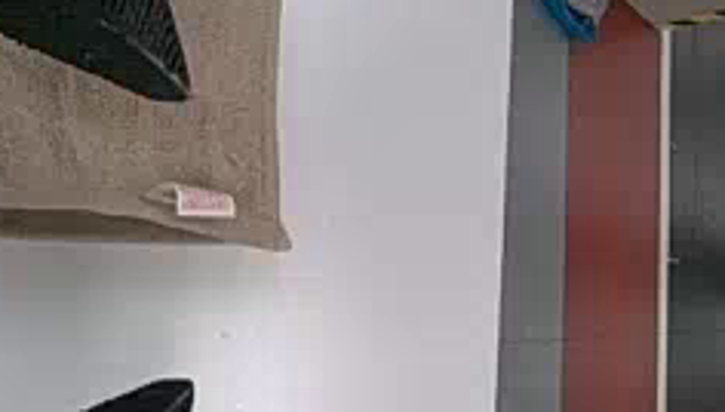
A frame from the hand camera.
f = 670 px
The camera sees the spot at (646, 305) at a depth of 262.0 centimeters.
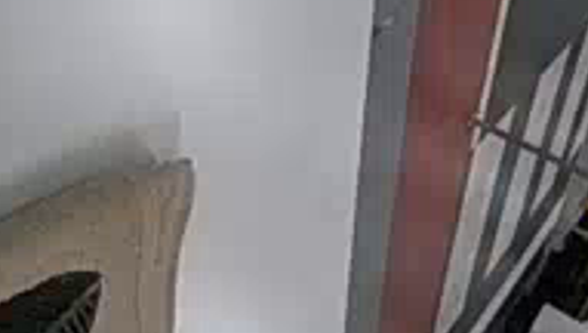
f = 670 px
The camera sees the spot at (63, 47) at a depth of 33.6 centimeters.
